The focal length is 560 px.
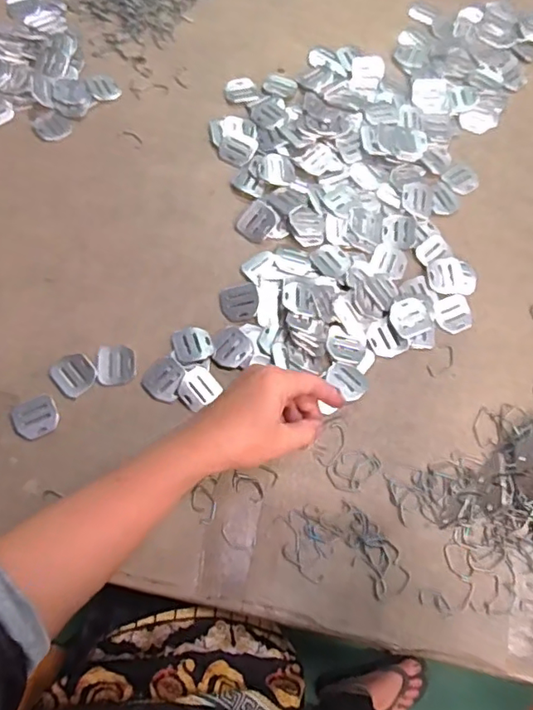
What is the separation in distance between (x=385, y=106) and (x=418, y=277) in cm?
23.0

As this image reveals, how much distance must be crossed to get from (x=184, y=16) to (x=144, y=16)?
5.2 centimetres

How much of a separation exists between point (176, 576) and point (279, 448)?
165 mm

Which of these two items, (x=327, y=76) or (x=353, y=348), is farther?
(x=327, y=76)

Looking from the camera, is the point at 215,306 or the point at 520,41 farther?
the point at 520,41

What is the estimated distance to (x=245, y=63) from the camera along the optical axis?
0.72 meters

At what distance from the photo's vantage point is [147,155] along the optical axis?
64.1 centimetres

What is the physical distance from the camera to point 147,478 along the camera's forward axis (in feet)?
1.28

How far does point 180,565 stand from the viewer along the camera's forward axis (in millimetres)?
483

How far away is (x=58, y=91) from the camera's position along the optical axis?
66.4 centimetres

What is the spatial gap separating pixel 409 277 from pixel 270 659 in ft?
1.35

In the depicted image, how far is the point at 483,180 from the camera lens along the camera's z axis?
67.8 centimetres

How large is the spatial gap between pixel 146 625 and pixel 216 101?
0.59m

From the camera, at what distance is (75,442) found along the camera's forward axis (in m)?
0.51

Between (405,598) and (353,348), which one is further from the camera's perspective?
(353,348)

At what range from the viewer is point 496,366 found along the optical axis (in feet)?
1.93

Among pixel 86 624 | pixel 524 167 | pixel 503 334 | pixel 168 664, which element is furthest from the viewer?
pixel 524 167

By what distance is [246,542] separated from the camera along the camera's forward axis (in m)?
0.49

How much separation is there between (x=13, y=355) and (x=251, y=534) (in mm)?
286

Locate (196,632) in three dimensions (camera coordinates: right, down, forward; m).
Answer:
(-0.065, 0.255, 0.505)

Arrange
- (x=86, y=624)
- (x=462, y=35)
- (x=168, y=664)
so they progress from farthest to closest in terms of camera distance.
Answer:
(x=462, y=35) > (x=86, y=624) > (x=168, y=664)

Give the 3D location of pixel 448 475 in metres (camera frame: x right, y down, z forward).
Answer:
(0.170, 0.114, 0.537)

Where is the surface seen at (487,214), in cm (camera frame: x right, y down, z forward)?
(25.0, -15.8, 65.8)
